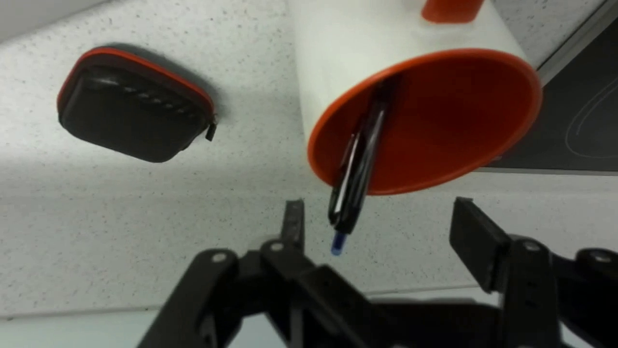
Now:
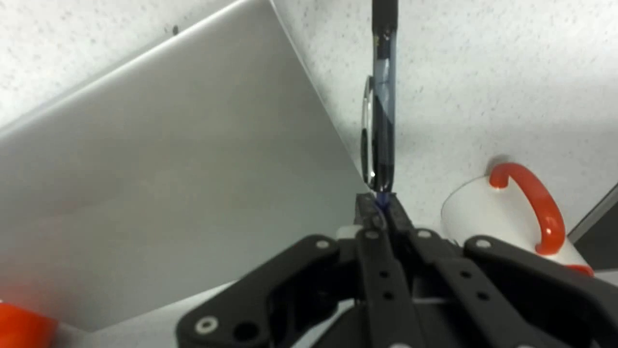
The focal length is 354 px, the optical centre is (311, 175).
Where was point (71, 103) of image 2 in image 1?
out of view
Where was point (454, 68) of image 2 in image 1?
out of view
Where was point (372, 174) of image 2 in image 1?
moved
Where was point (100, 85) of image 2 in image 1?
out of view
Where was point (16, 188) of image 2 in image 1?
out of view
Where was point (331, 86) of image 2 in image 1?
out of view
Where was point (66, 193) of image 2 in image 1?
out of view
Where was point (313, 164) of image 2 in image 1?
out of view
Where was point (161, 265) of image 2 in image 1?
out of view
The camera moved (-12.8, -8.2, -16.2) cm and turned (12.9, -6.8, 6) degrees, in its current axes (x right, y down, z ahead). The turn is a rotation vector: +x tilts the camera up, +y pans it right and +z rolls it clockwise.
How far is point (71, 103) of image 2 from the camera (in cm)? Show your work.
Match in image 1: out of view, so can't triangulate
Depth by eye ~ 20.3 cm
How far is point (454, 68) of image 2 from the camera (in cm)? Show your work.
Match in image 1: out of view, so can't triangulate
Depth by eye ~ 24.2 cm
